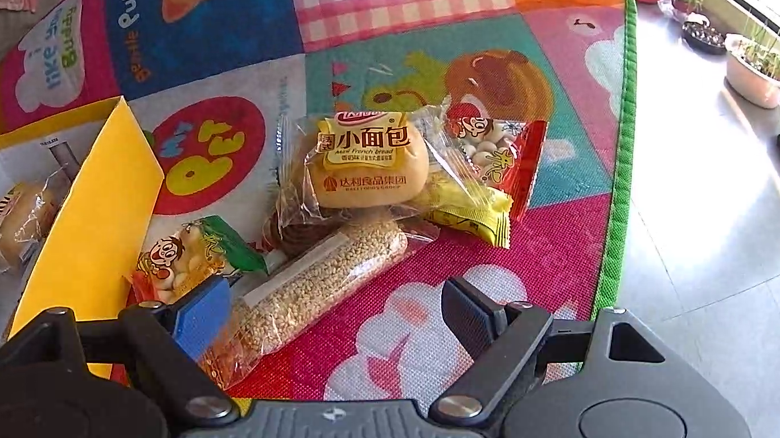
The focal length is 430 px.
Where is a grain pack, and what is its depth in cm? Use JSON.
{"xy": [306, 288], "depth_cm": 19.7}
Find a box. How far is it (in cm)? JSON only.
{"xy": [101, 208], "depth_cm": 22.0}
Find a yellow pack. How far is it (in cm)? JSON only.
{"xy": [466, 208], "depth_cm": 21.2}
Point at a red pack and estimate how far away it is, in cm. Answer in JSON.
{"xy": [488, 145], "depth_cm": 24.4}
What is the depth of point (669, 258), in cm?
18.1
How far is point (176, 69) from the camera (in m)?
0.39
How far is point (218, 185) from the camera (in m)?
0.30
